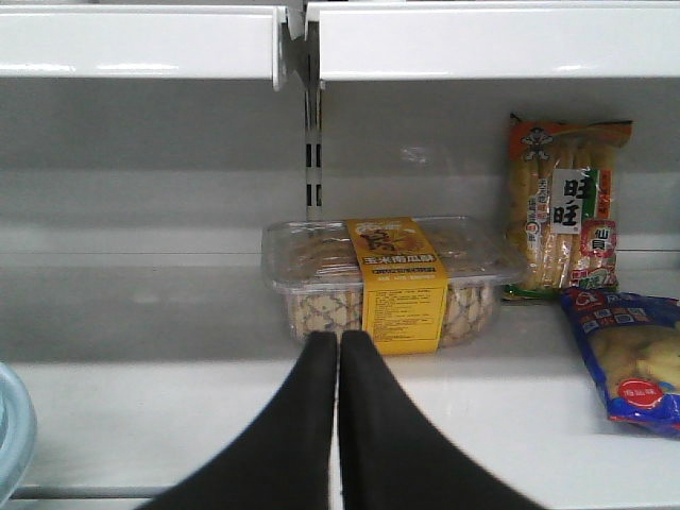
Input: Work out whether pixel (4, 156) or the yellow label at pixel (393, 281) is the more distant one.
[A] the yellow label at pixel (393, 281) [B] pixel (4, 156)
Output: B
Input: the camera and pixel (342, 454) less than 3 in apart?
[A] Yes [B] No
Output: B
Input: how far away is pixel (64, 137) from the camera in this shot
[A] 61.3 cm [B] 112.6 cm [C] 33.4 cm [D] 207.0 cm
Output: A
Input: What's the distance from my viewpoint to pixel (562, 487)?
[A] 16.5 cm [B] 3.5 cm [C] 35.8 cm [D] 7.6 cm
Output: C
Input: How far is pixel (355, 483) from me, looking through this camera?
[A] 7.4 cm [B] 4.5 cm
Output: A
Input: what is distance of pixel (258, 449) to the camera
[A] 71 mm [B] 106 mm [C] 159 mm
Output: A
